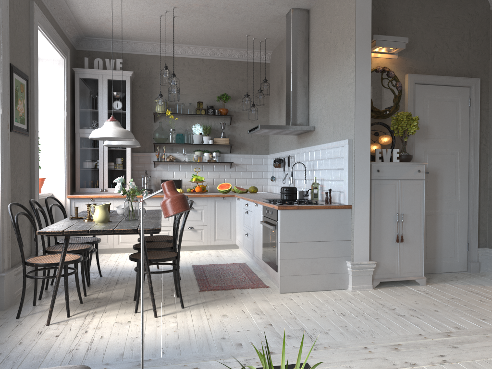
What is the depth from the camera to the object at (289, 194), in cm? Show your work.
Edges: (280, 193), (297, 193)
Actual span parallel to the image plane ≈ 17.2 cm
Span in the image = 297 - 280 = 17 px
Focal length ≈ 430 px
Distance from the camera = focal length * actual span / span in the image = 430 * 17.2 / 17 = 435.1 cm
